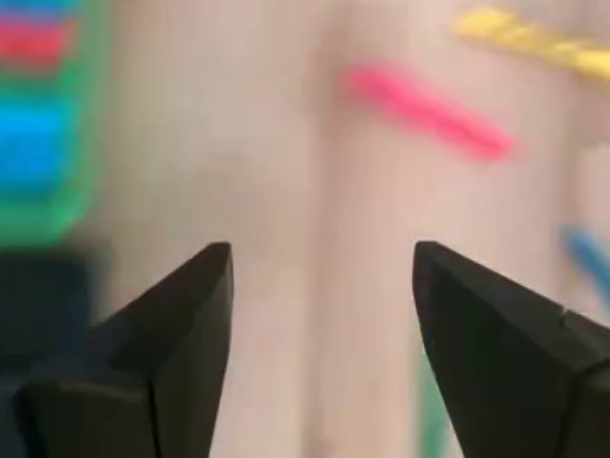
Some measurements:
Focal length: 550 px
In the camera's image, would moving the yellow marker at (489, 26) straight to the right head it toward the pink marker at (381, 83)?
A: yes
B: no
B
Dragging a cursor across the photo from the right edge to the left edge, which would it pass first, the pink marker at (381, 83) or the yellow marker at (489, 26)?
A: the pink marker
B: the yellow marker
B
